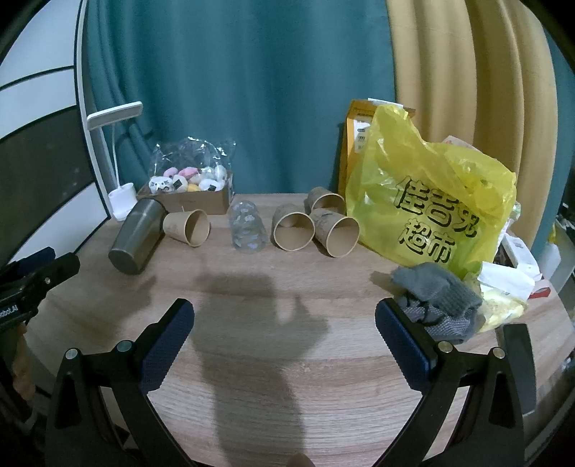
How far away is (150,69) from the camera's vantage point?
374 millimetres

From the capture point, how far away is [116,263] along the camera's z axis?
1.074ft

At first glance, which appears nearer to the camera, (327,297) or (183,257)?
(327,297)

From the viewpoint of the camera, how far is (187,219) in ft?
1.325

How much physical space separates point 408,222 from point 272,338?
11.20 inches

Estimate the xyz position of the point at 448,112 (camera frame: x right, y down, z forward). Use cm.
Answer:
(42.2, -31.7, 38.8)

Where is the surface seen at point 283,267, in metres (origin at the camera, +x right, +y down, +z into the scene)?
(-0.002, 0.053, 0.368)

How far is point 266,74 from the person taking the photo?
421 millimetres

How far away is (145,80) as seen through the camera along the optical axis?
394 mm

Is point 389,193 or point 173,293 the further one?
point 389,193

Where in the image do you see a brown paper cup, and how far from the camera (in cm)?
[187, 227], 41.1 cm

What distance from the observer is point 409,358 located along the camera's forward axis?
6.7 centimetres

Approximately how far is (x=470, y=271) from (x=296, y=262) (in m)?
0.296

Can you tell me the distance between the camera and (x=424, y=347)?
0.204 feet

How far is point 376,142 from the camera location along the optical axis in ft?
1.088

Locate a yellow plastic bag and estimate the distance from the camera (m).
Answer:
(428, 201), 0.317 m

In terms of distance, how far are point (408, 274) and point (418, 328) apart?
0.729 feet

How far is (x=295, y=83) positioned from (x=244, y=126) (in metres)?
0.173

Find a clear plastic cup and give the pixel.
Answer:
[247,228]

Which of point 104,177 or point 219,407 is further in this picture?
point 104,177
